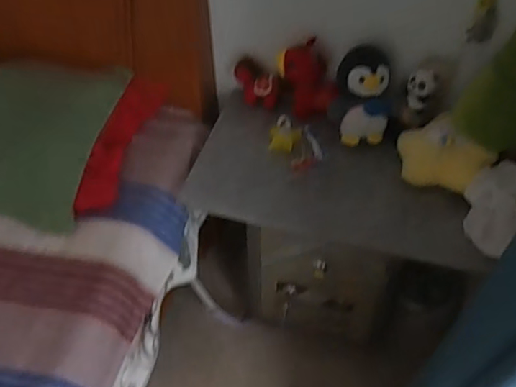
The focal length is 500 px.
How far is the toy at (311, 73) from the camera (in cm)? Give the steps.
Edges: (295, 44), (319, 115)
Physical size ~ 18.6 cm
Size in pixels = sqrt((319 - 295)**2 + (115 - 44)**2) = 75 px
Depth = focal length * physical size / size in pixels = 500 * 18.6 / 75 = 124.0 cm
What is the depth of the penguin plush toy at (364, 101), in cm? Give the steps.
Edges: (370, 43), (353, 146)
Physical size ~ 25.2 cm
Size in pixels = sqrt((370 - 353)**2 + (146 - 43)**2) = 104 px
Depth = focal length * physical size / size in pixels = 500 * 25.2 / 104 = 121.2 cm
